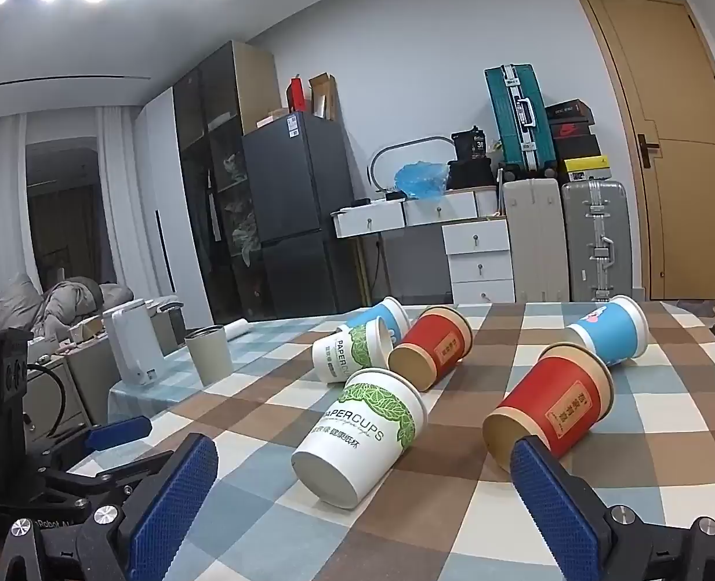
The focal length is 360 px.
Q: Give the pixel coordinates of a red cup.
A: 551,410
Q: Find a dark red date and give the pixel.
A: dark red date not found
Q: Which is nearer to the camera, would you say: the spot at pixel 486,252 or the spot at pixel 217,111?
A: spot at pixel 486,252
